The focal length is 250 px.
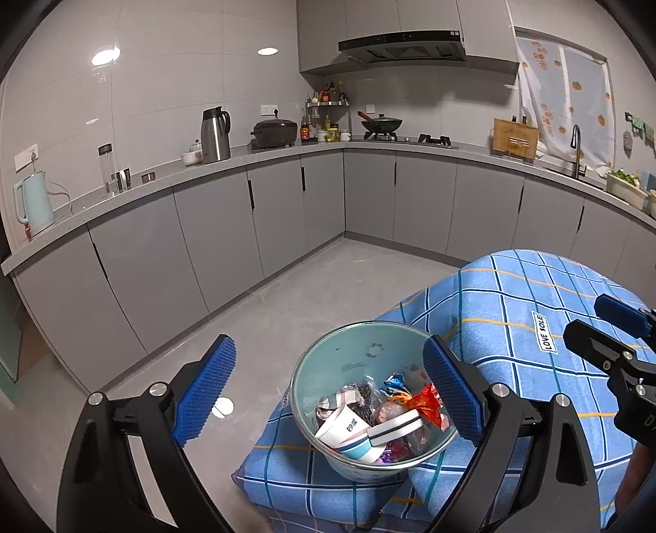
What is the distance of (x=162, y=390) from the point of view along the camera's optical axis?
0.067m

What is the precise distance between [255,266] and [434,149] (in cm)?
125.4

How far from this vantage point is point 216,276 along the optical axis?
1.171 meters

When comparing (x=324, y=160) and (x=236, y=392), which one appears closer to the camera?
(x=236, y=392)

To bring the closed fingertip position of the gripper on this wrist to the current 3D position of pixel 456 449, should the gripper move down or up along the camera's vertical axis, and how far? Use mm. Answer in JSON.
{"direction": "down", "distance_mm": 173}

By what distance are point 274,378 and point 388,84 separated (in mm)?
2301

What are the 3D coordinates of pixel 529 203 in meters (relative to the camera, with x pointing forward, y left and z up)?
(1.088, -1.171, 0.385)

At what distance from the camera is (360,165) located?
5.521 feet

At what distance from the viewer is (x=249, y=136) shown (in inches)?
65.08

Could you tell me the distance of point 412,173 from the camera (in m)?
1.484

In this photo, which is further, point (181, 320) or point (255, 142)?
point (255, 142)

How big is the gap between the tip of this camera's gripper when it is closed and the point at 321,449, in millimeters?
164

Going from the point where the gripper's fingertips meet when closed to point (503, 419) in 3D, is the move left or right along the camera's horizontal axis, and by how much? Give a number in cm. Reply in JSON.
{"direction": "right", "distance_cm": 5.5}

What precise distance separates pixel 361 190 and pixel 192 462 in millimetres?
1864

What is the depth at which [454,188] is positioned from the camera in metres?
1.358

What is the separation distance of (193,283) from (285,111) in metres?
1.618

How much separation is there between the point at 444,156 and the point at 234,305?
1.517 metres

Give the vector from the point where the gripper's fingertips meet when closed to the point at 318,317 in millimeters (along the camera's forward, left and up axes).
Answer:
(1146, 49, -211)

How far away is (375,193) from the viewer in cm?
171.8

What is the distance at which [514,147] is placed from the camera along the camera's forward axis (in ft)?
4.268

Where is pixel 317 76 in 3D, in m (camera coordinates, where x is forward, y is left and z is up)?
(1.923, 0.109, 1.861)

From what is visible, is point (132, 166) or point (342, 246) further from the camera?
point (342, 246)

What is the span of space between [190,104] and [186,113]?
0.234 feet

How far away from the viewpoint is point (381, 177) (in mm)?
1630

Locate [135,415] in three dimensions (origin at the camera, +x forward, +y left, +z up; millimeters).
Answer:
(53, 62, -46)

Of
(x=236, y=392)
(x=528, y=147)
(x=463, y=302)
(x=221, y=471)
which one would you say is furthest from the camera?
(x=528, y=147)

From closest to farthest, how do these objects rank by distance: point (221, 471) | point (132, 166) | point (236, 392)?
1. point (221, 471)
2. point (236, 392)
3. point (132, 166)
